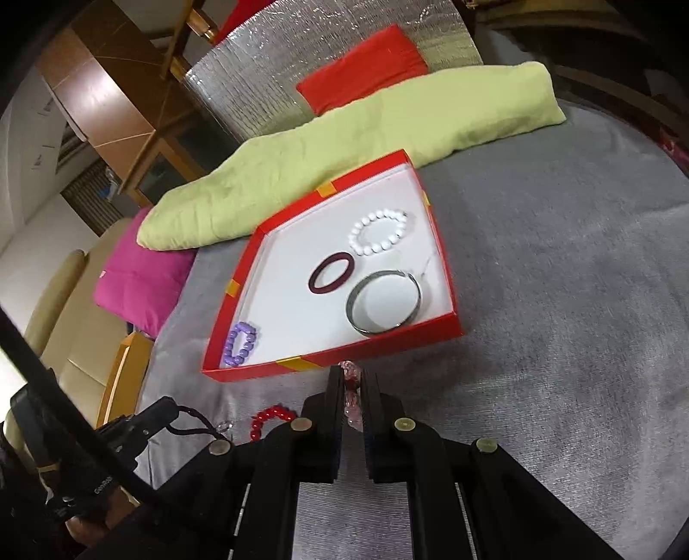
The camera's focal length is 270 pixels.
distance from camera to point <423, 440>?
6.8 centimetres
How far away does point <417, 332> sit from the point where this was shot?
16.1 centimetres
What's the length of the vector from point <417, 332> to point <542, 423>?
9.7 centimetres
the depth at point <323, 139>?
37.0 centimetres
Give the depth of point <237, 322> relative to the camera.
31.4 centimetres
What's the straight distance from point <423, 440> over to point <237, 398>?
22.7 centimetres
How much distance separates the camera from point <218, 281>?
44.2 centimetres
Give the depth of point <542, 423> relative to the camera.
10.6 centimetres
